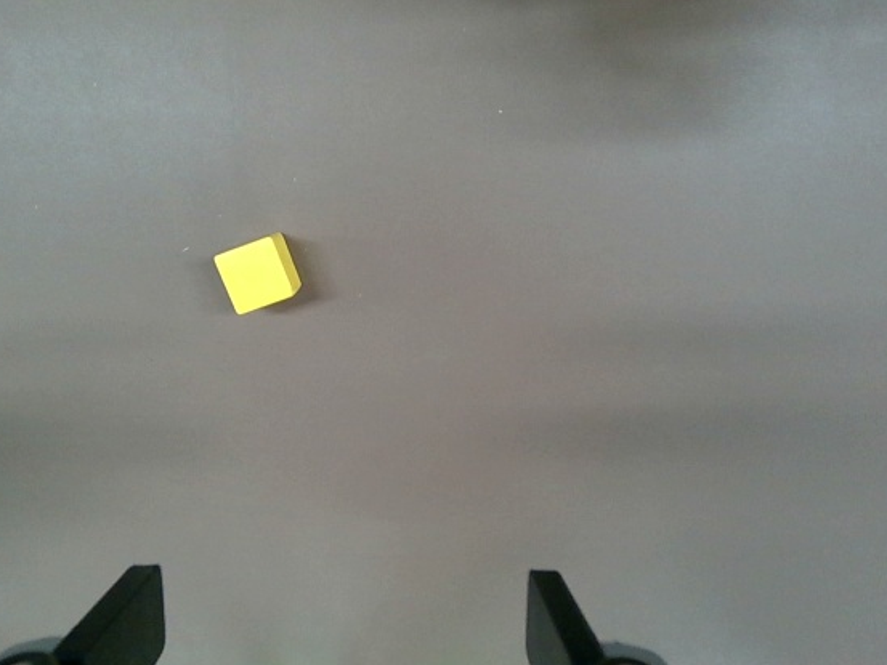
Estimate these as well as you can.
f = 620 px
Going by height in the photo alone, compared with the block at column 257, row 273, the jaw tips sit lower.
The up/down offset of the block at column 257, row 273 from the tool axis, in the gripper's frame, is 0.089 m up.
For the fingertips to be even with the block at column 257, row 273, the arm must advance 0.334 m.
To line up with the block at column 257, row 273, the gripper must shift left.
